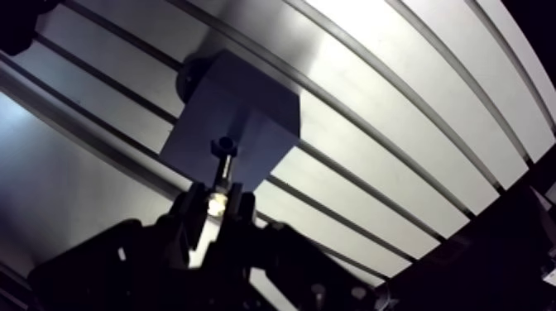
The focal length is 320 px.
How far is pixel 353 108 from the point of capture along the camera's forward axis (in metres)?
0.264

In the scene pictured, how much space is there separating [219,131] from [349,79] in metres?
0.117

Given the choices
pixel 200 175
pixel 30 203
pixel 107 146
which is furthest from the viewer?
pixel 30 203

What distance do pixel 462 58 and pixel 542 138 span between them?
15.6 centimetres

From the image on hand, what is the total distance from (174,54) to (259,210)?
184 millimetres

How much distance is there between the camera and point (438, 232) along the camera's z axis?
0.347 m

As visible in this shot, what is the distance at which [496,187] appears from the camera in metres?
0.313

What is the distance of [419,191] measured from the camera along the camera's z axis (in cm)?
31.3

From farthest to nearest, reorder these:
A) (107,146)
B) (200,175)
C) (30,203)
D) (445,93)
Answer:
(30,203), (107,146), (445,93), (200,175)

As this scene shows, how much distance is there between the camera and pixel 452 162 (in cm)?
28.9

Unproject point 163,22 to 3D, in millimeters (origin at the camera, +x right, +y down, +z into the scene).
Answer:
(-91, -115, 229)

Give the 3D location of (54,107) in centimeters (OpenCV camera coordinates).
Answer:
(-24.0, -6.2, 28.0)

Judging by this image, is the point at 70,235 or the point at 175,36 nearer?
the point at 175,36

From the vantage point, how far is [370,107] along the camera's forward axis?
0.262m

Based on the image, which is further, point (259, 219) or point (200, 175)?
point (259, 219)

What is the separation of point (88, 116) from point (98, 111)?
1.9cm

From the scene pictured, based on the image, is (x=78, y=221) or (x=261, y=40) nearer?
(x=261, y=40)

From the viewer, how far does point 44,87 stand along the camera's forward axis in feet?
0.879

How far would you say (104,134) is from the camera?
0.299 metres

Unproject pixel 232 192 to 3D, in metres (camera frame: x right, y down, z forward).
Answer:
(-0.022, 0.015, 0.163)

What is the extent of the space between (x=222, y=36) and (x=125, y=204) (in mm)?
220

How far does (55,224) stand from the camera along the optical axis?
14.75 inches

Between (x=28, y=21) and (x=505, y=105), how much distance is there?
1.555ft
